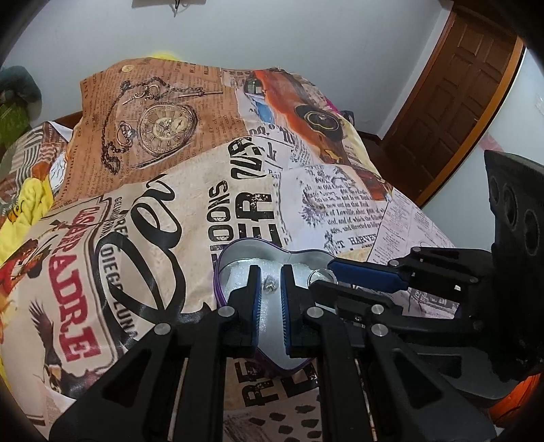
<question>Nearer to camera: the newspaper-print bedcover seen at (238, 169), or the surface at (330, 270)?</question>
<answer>The surface at (330, 270) is nearer the lens.</answer>
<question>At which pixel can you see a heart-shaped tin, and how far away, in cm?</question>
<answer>(240, 249), 15 centimetres</answer>
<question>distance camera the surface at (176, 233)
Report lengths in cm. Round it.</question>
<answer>Around 19 centimetres.</answer>
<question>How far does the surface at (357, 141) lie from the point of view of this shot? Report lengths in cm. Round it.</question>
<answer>Approximately 59 centimetres.</answer>
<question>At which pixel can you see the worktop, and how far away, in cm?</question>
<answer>This photo doesn't show any worktop.</answer>
